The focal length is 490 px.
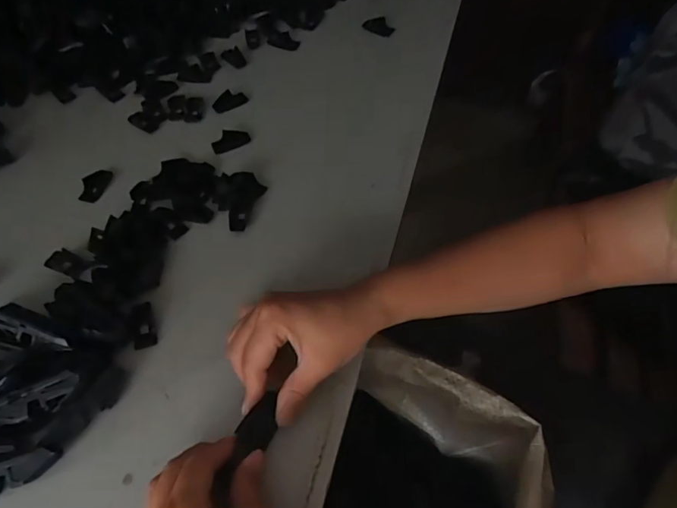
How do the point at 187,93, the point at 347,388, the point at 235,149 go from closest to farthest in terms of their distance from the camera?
the point at 347,388
the point at 235,149
the point at 187,93

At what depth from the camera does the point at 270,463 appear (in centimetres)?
33.8

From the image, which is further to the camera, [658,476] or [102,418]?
[658,476]

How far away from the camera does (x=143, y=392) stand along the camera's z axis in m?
0.369

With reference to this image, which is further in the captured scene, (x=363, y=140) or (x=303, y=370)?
(x=363, y=140)

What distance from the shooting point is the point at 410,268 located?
378 millimetres

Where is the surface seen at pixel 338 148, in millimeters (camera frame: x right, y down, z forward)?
(0, -116, 537)

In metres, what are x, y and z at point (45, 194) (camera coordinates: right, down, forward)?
(-0.307, -0.063, 0.495)

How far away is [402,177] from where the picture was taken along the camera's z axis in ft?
1.654

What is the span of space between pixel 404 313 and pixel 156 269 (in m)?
0.226

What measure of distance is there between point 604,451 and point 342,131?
413 millimetres

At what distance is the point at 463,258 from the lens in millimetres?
374

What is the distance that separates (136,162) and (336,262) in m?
0.250

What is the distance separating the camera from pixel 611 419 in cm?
47.0

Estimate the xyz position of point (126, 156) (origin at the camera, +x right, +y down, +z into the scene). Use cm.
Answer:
(-23.2, -10.6, 52.3)

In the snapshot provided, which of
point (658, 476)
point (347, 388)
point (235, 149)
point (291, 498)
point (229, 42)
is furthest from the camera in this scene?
point (229, 42)

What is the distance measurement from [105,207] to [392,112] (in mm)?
330

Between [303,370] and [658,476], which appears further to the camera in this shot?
[658,476]

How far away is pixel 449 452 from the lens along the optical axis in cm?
49.4

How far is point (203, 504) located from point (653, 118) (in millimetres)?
792

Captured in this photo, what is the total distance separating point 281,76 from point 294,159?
5.71 inches

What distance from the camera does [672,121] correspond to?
73.8 cm

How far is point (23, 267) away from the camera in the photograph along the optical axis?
438 mm
